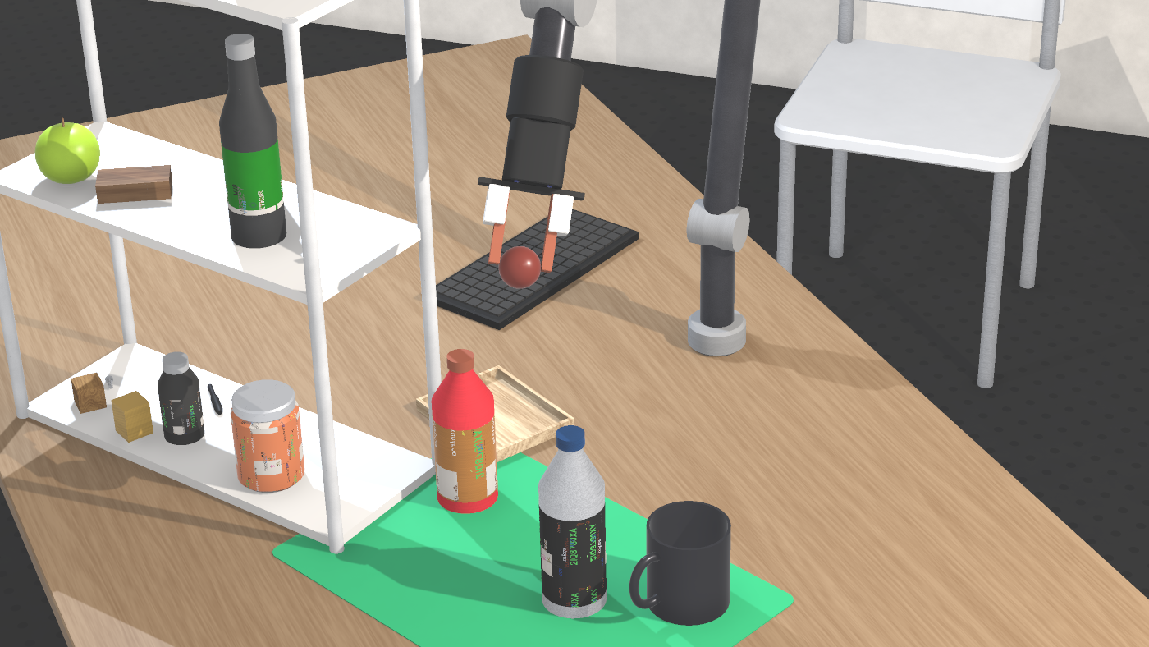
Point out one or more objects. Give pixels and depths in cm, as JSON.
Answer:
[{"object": "bottle", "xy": [180, 401], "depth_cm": 271.3}, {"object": "block", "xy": [132, 416], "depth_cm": 273.9}]

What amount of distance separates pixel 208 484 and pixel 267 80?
2826 millimetres

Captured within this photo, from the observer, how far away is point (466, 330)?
298.5cm

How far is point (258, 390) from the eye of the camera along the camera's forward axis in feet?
8.648

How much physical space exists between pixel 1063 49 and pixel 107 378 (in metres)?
2.768

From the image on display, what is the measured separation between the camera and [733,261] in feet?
9.429

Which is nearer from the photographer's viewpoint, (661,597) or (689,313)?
(661,597)

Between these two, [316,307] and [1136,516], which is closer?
[316,307]

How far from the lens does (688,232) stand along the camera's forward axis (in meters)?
2.850

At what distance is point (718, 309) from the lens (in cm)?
289.6

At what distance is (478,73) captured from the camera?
12.022ft

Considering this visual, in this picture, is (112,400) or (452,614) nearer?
(452,614)

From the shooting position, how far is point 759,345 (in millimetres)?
2939

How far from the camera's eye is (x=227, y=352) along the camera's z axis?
2949 mm

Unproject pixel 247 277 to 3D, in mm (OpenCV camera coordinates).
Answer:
(-346, -49, 2465)

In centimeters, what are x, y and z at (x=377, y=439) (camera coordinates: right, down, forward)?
(-23.3, 13.7, 274.5)

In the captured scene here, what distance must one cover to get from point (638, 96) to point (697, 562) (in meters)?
2.955

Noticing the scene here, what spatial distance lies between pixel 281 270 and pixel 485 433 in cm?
30.4
